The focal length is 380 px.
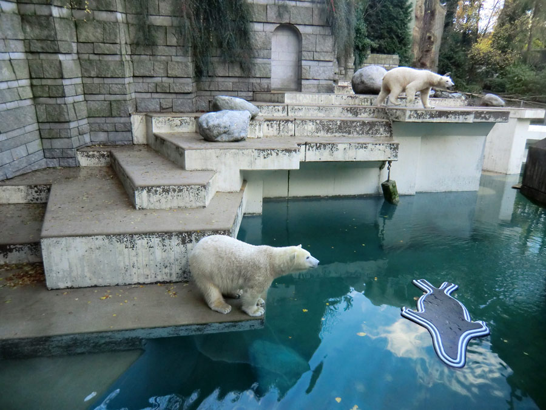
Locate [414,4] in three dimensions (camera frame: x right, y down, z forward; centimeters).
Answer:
(815, -1151, 2195)

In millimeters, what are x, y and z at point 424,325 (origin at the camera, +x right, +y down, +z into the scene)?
(1539, 1227, 3881)

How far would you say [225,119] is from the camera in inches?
235

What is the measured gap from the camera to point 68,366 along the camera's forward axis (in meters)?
3.13

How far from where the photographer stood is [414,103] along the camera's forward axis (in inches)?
340

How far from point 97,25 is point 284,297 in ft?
18.8

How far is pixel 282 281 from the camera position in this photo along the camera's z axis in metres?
4.73

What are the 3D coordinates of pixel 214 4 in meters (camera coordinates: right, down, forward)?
(-1.17, -3.99, 7.61)

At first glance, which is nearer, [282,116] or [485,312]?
[485,312]

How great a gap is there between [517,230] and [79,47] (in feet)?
27.0

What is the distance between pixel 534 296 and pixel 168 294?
414cm

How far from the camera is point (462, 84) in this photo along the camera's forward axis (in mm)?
20984

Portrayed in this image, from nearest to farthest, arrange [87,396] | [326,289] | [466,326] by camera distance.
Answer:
[87,396]
[466,326]
[326,289]

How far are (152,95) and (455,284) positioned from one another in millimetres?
6447

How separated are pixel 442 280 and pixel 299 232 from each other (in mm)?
2261

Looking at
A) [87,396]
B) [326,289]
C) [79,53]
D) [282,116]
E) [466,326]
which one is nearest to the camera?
[87,396]

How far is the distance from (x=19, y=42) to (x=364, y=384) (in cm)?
654

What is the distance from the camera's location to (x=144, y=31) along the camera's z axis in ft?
24.0

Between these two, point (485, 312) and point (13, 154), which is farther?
point (13, 154)

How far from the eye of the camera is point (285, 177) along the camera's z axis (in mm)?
7621

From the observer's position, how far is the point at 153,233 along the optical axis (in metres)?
3.80

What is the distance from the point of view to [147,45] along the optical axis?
7.45 meters
